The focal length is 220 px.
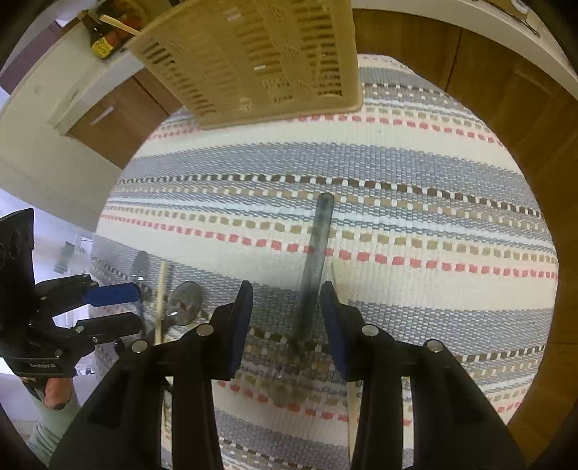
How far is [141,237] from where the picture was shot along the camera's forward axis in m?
0.218

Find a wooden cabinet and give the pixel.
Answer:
(506,109)

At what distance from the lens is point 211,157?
21.0 centimetres

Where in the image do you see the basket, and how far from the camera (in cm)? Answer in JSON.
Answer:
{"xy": [260, 62], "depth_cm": 12.9}

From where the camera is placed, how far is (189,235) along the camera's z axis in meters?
0.195

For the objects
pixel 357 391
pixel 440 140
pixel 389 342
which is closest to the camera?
pixel 389 342

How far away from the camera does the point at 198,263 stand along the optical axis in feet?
0.607

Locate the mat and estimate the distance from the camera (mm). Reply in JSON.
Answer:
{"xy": [415, 174], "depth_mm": 148}

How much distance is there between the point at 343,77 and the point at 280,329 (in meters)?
0.199

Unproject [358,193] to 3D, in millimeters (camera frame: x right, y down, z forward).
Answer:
(53, -32, 159)

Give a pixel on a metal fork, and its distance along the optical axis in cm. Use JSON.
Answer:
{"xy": [314, 253], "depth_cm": 15.8}

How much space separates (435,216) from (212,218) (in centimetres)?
18.3

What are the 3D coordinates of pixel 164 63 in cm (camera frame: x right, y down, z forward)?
(-10.4, -14.5, 12.2)

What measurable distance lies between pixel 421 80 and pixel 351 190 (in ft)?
0.546

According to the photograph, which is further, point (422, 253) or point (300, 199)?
point (300, 199)

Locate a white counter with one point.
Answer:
(43, 119)

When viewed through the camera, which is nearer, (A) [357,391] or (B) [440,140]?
(A) [357,391]

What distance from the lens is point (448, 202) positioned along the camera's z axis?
136 millimetres

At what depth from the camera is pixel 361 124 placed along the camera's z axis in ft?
0.559

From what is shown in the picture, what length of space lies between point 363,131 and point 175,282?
21.8cm

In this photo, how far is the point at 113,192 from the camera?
0.263 m

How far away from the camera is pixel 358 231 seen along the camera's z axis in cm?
15.3
